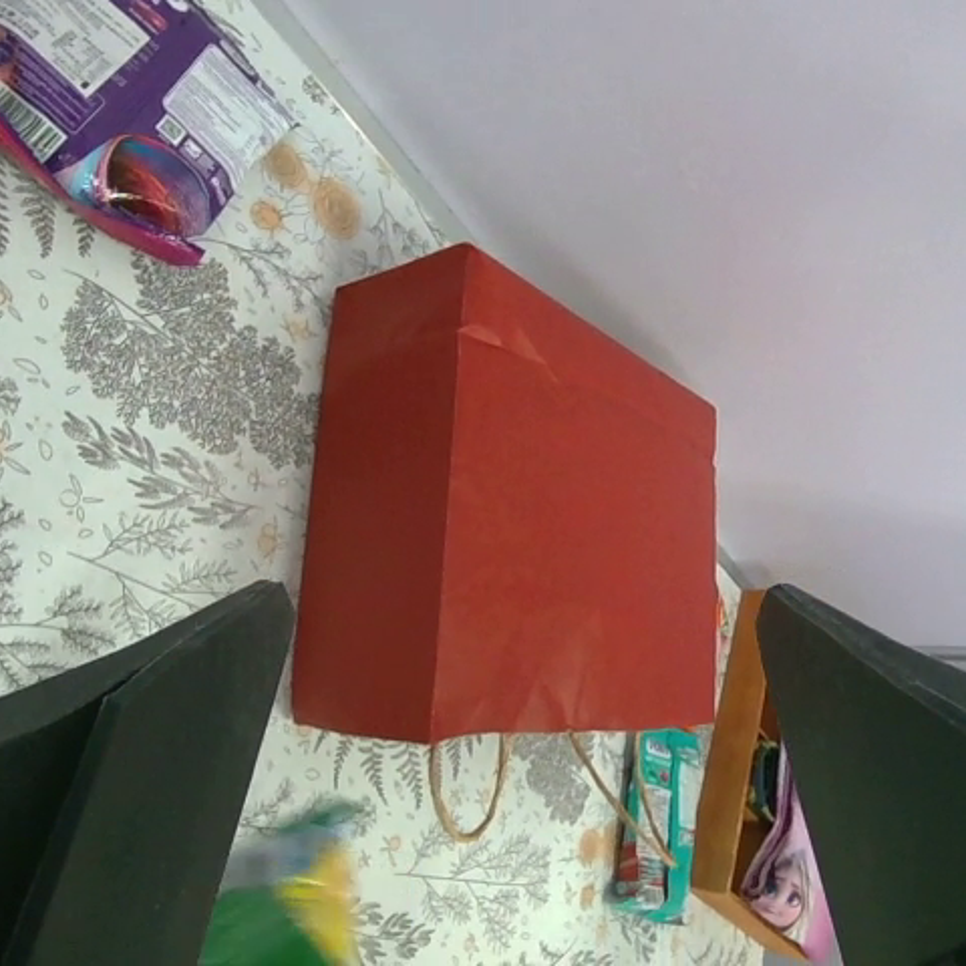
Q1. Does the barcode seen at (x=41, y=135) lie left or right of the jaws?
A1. left

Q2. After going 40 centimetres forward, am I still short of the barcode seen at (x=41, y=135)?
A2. no

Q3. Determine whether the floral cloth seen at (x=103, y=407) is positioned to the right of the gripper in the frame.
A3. no

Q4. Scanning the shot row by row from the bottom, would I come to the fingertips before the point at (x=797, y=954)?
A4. no

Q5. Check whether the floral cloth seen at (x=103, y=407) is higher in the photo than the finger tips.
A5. yes

